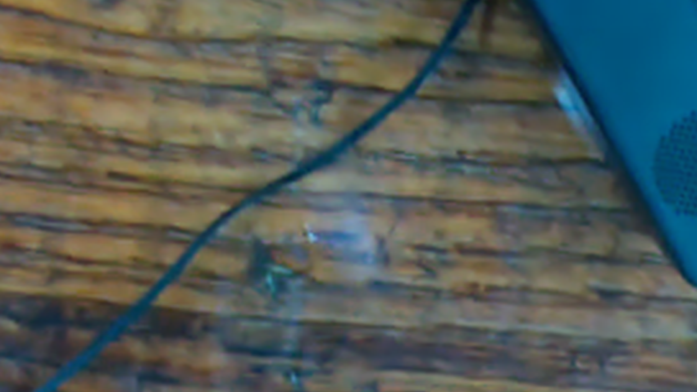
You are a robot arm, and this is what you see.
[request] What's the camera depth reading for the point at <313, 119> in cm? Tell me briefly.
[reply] Around 49.7 centimetres.
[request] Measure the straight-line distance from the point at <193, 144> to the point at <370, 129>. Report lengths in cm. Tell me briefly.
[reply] approx 7.5 centimetres
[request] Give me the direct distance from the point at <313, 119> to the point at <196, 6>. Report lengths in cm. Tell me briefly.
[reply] Around 6.7 centimetres.
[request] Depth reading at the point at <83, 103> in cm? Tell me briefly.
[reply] I'd say 49.8 centimetres.
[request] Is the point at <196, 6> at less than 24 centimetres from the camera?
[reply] no
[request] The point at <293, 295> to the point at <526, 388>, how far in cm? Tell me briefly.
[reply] I'd say 11.2 centimetres.
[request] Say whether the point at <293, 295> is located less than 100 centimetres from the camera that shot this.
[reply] yes
